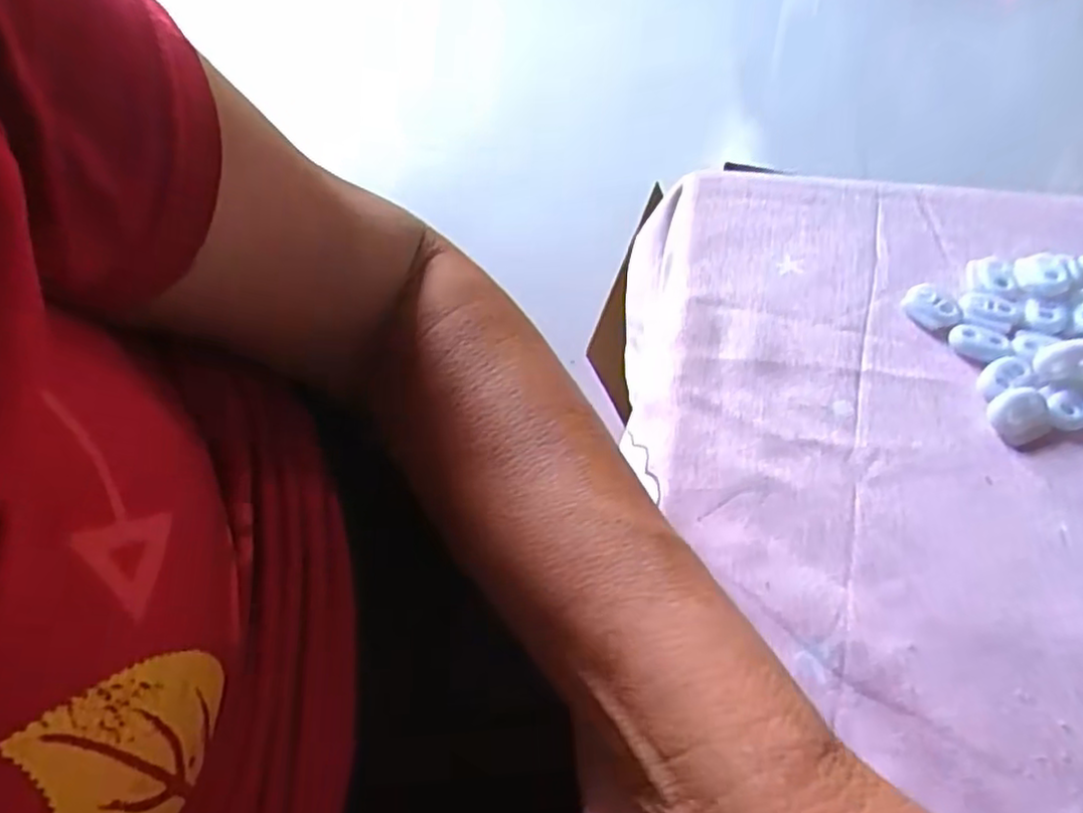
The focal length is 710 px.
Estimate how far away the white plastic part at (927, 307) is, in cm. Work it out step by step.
Edge pixels: (905, 292), (957, 324)
True span ≈ 2.5 cm
Span in the image = √((957 - 905)² + (324 - 292)²) = 61 px
Depth = focal length · true span / span in the image = 710 · 2.5 / 61 = 29.1 cm
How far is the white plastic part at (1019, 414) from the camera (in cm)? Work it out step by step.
Edge pixels: (992, 427), (1045, 400)
True span ≈ 2.2 cm
Span in the image = √((1045 - 992)² + (427 - 400)²) = 59 px
Depth = focal length · true span / span in the image = 710 · 2.2 / 59 = 26.5 cm
